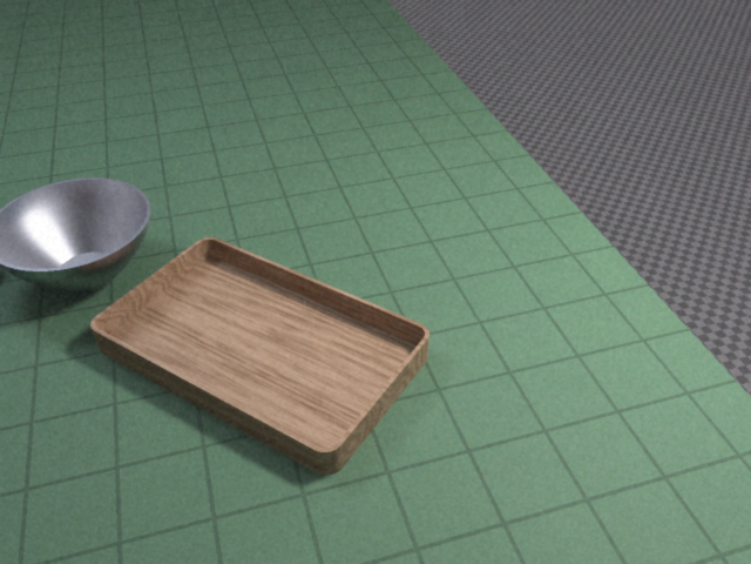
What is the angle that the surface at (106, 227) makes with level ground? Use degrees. 49
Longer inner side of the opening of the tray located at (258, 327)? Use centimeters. 20.1
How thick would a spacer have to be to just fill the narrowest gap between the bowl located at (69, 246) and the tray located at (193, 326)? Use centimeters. 1.9
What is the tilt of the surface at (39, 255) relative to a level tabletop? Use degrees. 48
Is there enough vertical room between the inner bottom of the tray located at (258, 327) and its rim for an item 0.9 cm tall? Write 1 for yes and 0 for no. 1
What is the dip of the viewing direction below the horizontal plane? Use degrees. 40
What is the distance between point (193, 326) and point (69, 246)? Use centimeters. 14.2
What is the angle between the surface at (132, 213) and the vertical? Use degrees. 32
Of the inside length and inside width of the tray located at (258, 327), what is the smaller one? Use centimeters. 11.7
